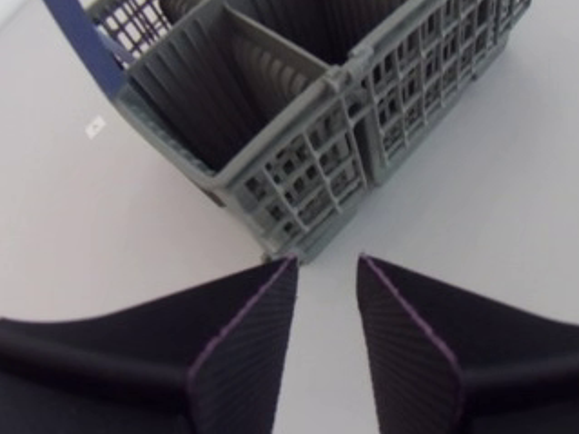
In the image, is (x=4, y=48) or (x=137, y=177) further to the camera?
(x=4, y=48)

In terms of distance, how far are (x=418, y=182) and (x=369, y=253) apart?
0.05 metres

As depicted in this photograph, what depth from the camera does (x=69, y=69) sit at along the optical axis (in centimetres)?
35.7

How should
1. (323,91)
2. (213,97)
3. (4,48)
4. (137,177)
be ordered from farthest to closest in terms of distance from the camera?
(4,48)
(137,177)
(213,97)
(323,91)

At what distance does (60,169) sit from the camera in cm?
30.9

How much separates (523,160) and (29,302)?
36.1 cm

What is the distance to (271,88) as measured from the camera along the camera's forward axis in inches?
6.84

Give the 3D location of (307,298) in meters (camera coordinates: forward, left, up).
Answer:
(0.222, -0.009, -0.045)

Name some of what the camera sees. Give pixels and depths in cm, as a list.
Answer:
- basket [329,40]: 21.4 cm

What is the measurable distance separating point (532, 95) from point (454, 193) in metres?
0.09

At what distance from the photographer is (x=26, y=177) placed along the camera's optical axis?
32.0cm

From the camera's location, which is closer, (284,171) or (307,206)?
(284,171)

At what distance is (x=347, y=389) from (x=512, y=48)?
9.66 inches

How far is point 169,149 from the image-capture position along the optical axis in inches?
5.27

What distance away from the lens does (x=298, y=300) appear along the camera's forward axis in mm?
223

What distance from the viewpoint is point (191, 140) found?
0.636ft

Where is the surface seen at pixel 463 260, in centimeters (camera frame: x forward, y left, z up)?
(20.6, -9.2, -2.5)

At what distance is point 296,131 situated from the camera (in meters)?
0.13
